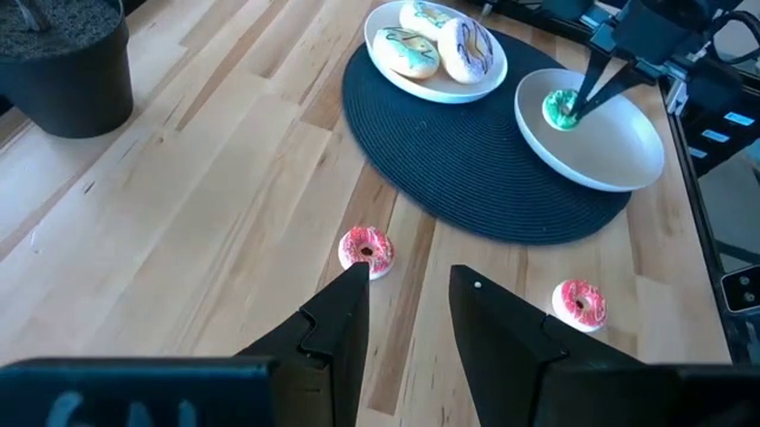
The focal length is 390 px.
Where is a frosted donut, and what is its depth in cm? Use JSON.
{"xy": [365, 247], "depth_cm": 33.9}
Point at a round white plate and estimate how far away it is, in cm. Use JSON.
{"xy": [436, 89], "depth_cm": 47.5}
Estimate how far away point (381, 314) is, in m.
0.33
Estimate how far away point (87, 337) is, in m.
0.27
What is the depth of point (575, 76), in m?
0.53
